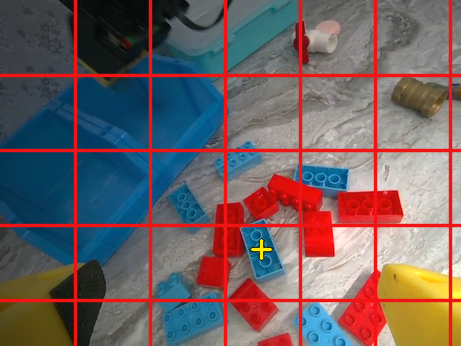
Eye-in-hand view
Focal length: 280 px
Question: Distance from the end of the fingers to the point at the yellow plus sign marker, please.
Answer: 23.7 cm

